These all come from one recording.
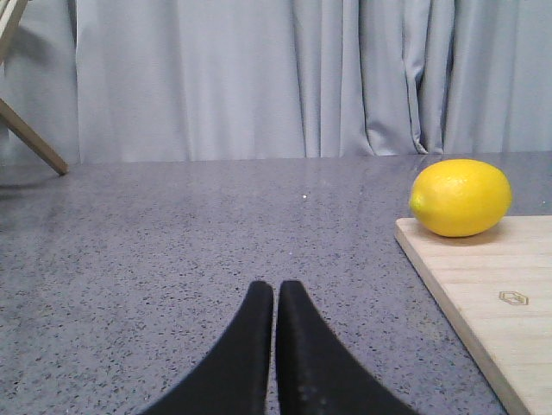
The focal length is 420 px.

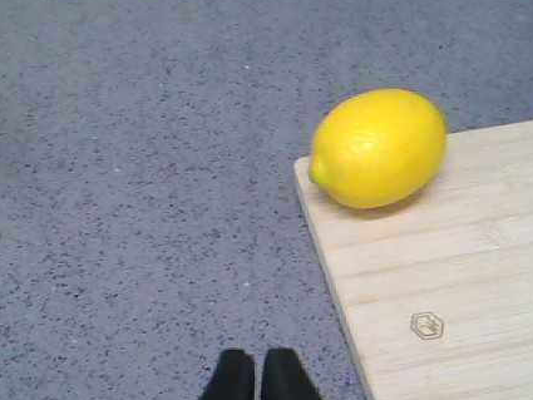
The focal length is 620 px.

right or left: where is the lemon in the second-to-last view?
right

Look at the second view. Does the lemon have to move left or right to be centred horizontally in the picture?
left

